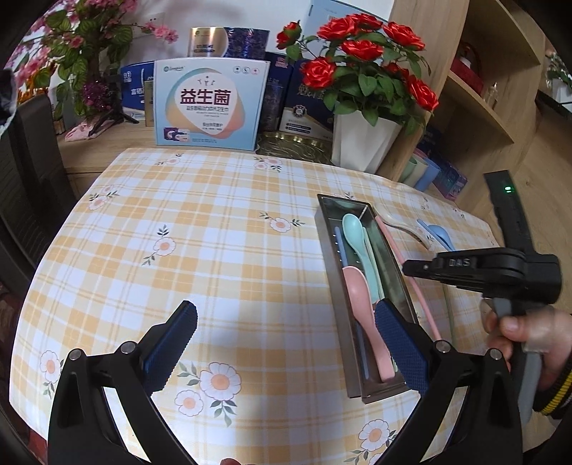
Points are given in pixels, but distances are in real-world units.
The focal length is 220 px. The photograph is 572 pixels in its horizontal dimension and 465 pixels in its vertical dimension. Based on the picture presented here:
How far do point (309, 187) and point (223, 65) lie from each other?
339 millimetres

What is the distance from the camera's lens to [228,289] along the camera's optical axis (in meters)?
0.239

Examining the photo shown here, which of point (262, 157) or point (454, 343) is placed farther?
point (262, 157)

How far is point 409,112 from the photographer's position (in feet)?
1.124

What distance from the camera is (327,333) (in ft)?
0.741

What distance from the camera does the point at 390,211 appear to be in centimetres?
43.3

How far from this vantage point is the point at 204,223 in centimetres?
29.7

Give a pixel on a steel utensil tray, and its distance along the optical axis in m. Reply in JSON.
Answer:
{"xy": [336, 272], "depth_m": 0.244}

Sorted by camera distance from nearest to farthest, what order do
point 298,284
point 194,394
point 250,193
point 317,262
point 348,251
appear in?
1. point 194,394
2. point 298,284
3. point 317,262
4. point 348,251
5. point 250,193

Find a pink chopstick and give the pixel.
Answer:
(391, 243)

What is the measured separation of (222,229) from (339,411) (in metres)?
0.269

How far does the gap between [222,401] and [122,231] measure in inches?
9.97

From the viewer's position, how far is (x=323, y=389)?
18.1cm

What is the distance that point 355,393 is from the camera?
0.160 m

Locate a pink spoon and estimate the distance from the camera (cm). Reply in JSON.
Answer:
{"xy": [361, 304], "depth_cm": 23.9}

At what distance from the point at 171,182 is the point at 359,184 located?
388 mm

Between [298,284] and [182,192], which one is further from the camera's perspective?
[182,192]

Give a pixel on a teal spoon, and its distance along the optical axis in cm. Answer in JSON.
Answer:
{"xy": [354, 233], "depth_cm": 33.2}

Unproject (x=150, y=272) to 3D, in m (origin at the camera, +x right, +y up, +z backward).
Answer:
(-0.160, -0.042, -0.225)

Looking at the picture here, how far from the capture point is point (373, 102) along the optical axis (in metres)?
0.354

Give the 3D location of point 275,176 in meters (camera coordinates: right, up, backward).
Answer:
(-0.018, 0.119, -0.419)
